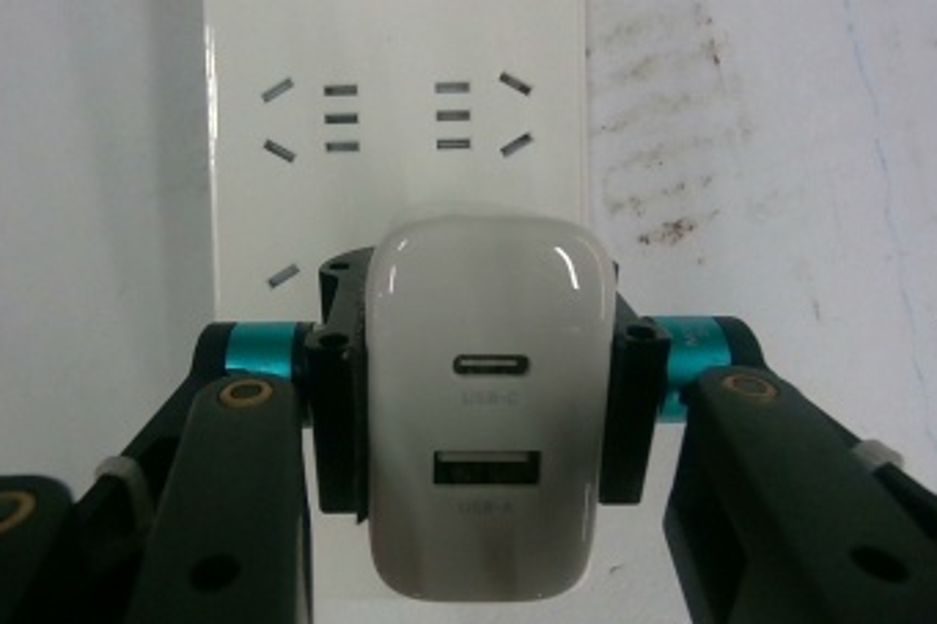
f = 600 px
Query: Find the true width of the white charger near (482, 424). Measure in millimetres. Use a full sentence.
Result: A grasp on the white charger near (482, 424) requires a jaw opening of about 34 mm.
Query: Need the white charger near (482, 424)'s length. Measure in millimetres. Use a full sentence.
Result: The longest visible dimension of the white charger near (482, 424) is 57 mm.
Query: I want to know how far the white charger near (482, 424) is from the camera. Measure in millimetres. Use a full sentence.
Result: From the lens, the white charger near (482, 424) is about 86 mm away.
